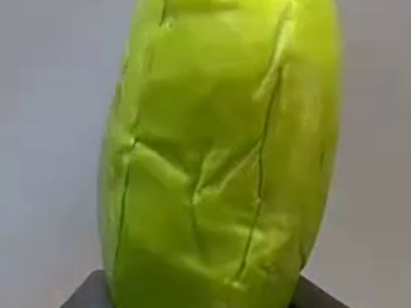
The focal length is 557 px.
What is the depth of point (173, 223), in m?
0.08
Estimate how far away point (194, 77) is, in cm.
6.9
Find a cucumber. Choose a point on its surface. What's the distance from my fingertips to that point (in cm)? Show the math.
Where the fingertips would meet: pixel (208, 305), depth ≈ 10.9 cm
Cucumber: pixel (220, 176), depth ≈ 7.2 cm
Ahead = object depth - fingertip depth = 7.2 - 10.9 = -3.7 cm
Right of the fingertips ≈ -0.2 cm
Down from the fingertips ≈ -2.3 cm
Total distance = √(ahead² + right² + down²) = √((-3.7)² + (-0.2)² + (-2.3)²) = 4.4 cm
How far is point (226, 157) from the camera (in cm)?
7.1
